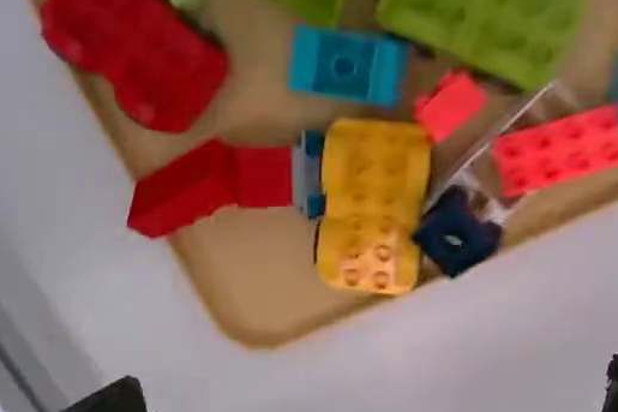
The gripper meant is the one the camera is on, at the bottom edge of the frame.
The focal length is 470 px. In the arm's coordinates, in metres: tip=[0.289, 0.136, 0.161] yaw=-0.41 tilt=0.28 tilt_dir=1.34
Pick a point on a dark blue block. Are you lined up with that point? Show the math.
Dark blue block: at (457, 234)
Where the gripper would land: (390, 239)
Error right in the picture: about 0.034 m
Error up in the picture: about 0.006 m
Picture right, in the arm's axes = (cos(yaw), sin(yaw)) = (cos(-0.41), sin(-0.41)) = (0.917, -0.399)
Picture up, in the arm's axes = (-sin(yaw), cos(yaw)) = (0.399, 0.917)
Move = error right * picture right + error up * picture up = 0.034 * (0.917, -0.399) + 0.006 * (0.399, 0.917) = (0.034, -0.008) m
Goal = tip + move = (0.289, 0.136) + (0.034, -0.008) = (0.323, 0.128) m
Length of the move = sqrt(0.034^2 + (-0.008)^2) = 0.035 m
Lined up (within 0.02 m)? 0.035 >= 0.02, so no
